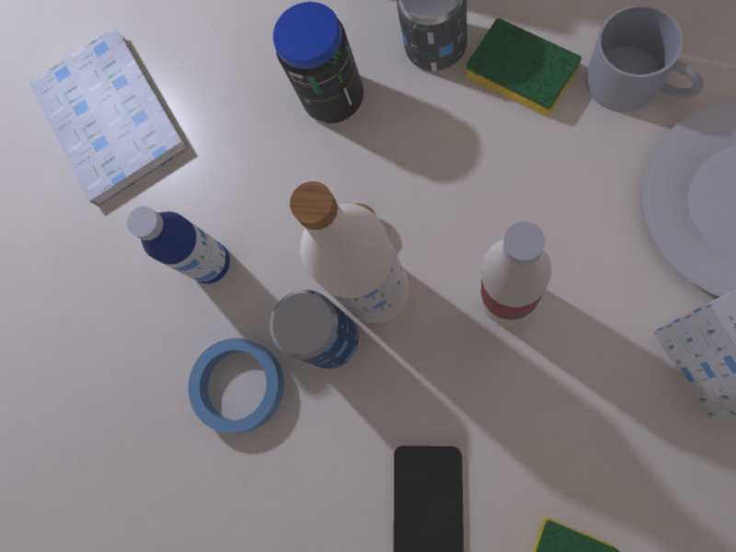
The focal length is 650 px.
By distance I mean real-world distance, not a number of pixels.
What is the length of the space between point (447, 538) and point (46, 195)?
0.633m

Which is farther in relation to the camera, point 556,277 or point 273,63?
point 273,63

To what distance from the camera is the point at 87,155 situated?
2.651 ft

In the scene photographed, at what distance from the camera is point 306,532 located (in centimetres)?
68.9

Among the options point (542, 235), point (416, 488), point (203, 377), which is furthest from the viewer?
point (203, 377)

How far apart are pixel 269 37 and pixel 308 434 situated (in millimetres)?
493

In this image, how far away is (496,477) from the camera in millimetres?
671

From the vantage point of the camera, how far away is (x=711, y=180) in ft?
2.292

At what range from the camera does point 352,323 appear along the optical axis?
0.707m

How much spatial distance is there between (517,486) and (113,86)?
67.3 cm

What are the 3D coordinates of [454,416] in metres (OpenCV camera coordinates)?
(0.092, 0.148, 0.691)

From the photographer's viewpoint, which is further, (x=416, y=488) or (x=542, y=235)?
(x=416, y=488)

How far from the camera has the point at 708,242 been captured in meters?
0.685

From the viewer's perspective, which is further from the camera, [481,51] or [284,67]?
[481,51]

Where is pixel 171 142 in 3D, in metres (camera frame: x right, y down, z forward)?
(-0.238, -0.162, 0.793)

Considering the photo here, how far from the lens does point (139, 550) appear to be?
2.336ft

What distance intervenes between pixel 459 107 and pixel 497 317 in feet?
0.852

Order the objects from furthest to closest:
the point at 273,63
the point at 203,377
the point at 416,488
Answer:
the point at 273,63 → the point at 203,377 → the point at 416,488

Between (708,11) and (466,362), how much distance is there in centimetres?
48.6

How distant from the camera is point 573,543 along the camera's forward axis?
621 mm

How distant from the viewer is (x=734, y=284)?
2.180 ft

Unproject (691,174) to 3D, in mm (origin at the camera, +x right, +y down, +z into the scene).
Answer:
(347, -109, 703)

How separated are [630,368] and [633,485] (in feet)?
0.379
